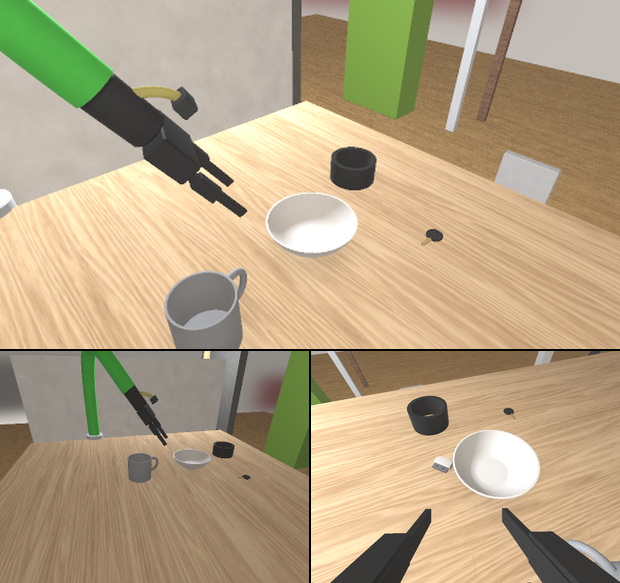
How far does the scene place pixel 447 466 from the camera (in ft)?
0.909

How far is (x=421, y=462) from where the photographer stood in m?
0.296

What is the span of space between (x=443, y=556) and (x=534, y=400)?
1.534ft

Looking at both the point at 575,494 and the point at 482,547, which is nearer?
the point at 482,547

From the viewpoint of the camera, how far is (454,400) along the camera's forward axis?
431 millimetres

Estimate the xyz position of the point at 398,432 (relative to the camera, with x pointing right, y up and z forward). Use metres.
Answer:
(-0.165, 0.085, 0.349)

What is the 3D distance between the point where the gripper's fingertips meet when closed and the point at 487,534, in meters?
0.088

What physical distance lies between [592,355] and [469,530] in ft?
3.055

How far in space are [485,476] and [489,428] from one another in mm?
142

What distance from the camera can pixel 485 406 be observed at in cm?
41.2

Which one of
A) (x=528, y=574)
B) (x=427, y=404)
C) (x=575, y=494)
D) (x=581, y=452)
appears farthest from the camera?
(x=427, y=404)

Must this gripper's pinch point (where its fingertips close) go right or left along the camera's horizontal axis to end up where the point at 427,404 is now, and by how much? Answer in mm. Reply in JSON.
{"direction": "left", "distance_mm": 99}

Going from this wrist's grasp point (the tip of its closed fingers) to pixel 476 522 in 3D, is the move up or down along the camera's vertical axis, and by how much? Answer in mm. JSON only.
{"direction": "down", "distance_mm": 38}

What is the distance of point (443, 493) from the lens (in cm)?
25.6

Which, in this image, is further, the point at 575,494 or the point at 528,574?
the point at 575,494

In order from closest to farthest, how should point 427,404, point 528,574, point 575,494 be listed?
point 528,574, point 575,494, point 427,404

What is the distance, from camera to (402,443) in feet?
1.074

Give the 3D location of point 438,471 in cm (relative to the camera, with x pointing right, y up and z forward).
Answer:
(-5.4, -0.9, 28.3)

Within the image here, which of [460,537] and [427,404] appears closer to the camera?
[460,537]

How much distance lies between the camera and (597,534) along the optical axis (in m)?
0.218

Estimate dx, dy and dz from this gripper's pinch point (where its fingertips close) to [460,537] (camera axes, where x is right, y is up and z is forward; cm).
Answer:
(-1.0, -5.4, 6.2)

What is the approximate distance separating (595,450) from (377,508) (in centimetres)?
45.7

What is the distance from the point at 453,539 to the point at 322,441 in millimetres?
376

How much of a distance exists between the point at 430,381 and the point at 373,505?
102.65 inches

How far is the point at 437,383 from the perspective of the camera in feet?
1.613

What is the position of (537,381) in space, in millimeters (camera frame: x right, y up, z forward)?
(254, 304, 502)

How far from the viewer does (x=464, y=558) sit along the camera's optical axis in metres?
0.200
